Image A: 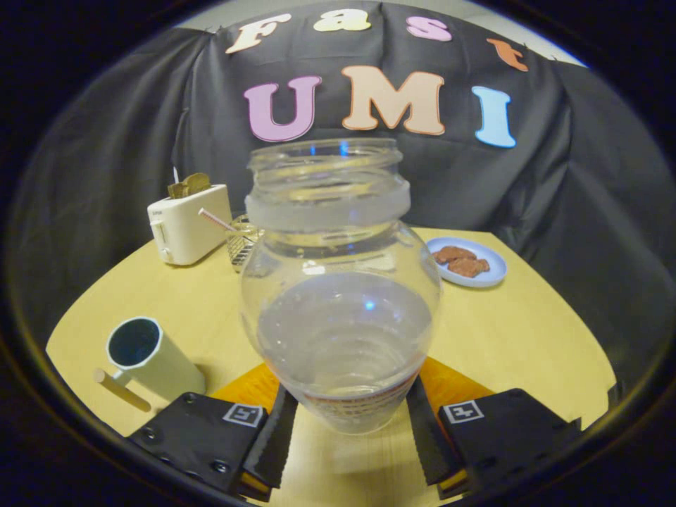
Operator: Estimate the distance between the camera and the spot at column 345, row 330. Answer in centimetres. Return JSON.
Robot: {"value_cm": 6.1}
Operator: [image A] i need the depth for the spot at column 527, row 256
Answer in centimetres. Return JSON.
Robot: {"value_cm": 67.3}
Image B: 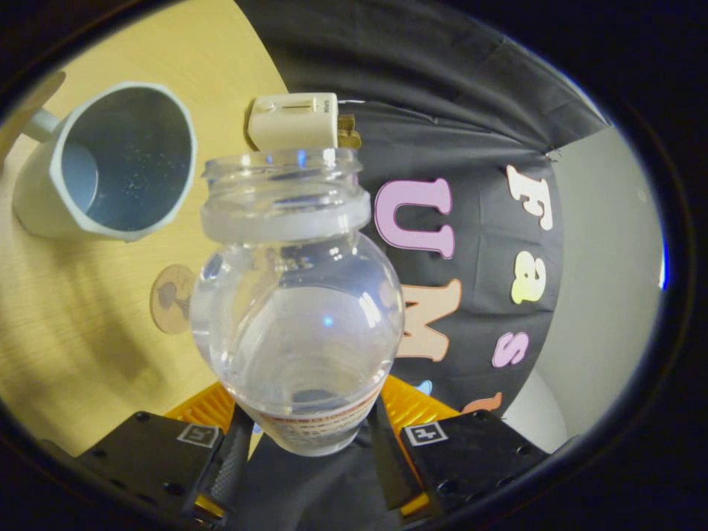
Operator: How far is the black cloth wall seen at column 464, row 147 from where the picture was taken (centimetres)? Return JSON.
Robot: {"value_cm": 93.1}
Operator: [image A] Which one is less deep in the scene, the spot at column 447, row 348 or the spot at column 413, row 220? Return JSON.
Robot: {"value": "spot at column 447, row 348"}
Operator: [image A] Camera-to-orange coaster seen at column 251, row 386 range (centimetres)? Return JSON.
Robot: {"value_cm": 9.3}
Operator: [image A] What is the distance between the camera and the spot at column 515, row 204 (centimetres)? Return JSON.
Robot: {"value_cm": 63.2}
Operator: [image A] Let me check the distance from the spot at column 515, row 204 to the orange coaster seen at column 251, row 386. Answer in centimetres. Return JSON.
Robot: {"value_cm": 91.0}
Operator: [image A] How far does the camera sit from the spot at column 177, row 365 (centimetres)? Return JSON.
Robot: {"value_cm": 15.2}
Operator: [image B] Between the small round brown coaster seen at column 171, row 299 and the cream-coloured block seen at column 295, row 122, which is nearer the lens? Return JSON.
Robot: {"value": "small round brown coaster"}
